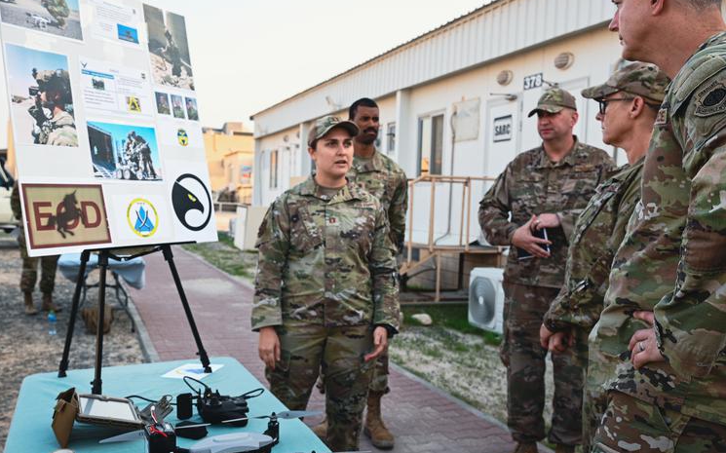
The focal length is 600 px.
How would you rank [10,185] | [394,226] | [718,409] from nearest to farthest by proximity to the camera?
[718,409]
[394,226]
[10,185]

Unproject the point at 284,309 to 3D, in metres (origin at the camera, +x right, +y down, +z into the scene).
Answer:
(-0.41, 0.43, 3.14)

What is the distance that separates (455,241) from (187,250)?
33.1 feet

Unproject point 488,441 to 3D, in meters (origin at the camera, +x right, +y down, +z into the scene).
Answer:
(0.89, 1.52, 4.29)

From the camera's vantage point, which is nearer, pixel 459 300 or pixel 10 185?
pixel 459 300

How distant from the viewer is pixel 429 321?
809cm

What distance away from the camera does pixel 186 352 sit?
649 centimetres

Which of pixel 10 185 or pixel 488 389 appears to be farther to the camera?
pixel 10 185

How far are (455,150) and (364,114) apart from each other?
20.4ft

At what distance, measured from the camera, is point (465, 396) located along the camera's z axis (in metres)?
5.32

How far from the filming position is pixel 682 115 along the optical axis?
4.81 feet

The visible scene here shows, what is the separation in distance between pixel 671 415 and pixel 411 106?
35.8ft

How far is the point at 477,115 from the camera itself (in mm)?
9783

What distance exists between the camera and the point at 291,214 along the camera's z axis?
3.18 m

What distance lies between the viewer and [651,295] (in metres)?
1.70

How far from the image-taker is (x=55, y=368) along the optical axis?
603cm

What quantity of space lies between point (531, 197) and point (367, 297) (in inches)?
56.8

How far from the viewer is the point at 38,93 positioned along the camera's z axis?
2901 mm

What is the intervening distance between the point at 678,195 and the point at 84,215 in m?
2.62

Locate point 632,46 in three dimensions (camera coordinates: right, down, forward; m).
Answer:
(0.77, -0.51, 1.68)

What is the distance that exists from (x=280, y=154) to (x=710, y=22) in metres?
20.3

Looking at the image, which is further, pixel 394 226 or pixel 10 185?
pixel 10 185

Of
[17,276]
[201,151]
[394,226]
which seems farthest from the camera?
[17,276]
